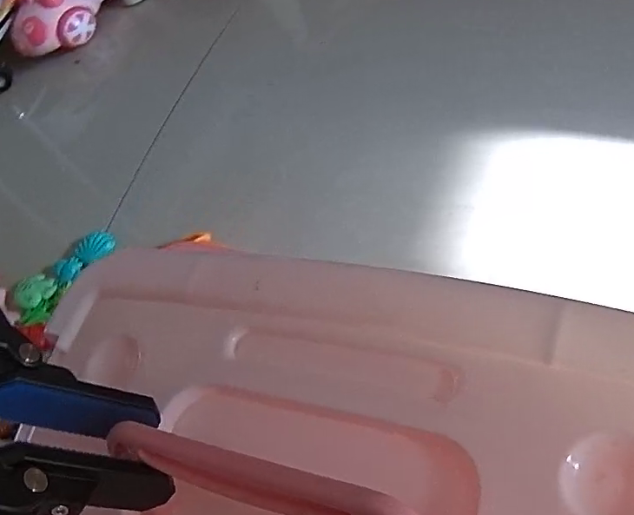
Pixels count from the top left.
> Is the pink toy car @ <61, 10> less than 35 centimetres away from where the picture was taken? (yes/no)
no
> the depth at the spot at <214, 5>? Measure in centimeters.
81.9
> How far apart, point to point, are the spot at <483, 35> and the pink toy car @ <61, 10>? Measure in centimeters.
58.3
> Quick one: the spot at <373, 141> nearer the lens than the spot at <546, 265>? (yes/no)
no
> Could you tell me how far apart the spot at <373, 141> and the spot at <139, 142> really are? Measure in centimeters.
28.0
> is the spot at <139, 142> more distant from the lens than the spot at <483, 35>
(yes/no)
yes
> What's the z-distance of the spot at <244, 240> from the camera? Measure in centimeters.
55.9
> Could you estimate how far the spot at <552, 259> is from the camera? Measure in centimeters.
44.4
